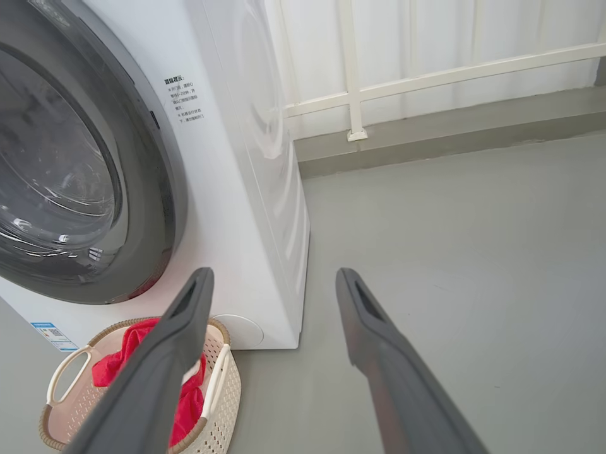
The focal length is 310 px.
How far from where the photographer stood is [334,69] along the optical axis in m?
1.12

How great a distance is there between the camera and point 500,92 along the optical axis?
119.8 cm

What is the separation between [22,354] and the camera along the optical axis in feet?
2.34

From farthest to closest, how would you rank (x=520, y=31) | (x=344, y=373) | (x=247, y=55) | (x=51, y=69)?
(x=520, y=31), (x=344, y=373), (x=247, y=55), (x=51, y=69)

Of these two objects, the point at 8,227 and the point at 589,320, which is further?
the point at 589,320

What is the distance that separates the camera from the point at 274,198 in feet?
1.69

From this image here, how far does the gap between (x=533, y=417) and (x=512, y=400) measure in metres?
0.03

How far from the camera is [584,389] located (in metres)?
0.47

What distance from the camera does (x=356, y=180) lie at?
1.07m

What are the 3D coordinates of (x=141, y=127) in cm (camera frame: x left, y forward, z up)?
(16.5, 29.7, 10.2)

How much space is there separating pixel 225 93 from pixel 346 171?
83.4cm

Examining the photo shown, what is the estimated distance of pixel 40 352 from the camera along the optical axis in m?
0.71

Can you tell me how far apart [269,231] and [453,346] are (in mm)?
371

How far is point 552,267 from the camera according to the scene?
0.65m

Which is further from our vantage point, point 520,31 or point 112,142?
point 520,31

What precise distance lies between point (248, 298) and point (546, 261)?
1.942 ft

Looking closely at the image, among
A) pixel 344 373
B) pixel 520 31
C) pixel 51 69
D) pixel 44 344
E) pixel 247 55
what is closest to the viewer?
pixel 51 69

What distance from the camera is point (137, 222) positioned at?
0.38 m

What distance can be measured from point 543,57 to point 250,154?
3.866ft

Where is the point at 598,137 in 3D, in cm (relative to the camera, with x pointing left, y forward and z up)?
(-85.6, 97.5, 26.1)

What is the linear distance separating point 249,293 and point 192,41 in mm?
350

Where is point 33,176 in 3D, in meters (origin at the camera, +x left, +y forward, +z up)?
(0.433, 0.440, 0.082)

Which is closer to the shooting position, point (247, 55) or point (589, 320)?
point (247, 55)
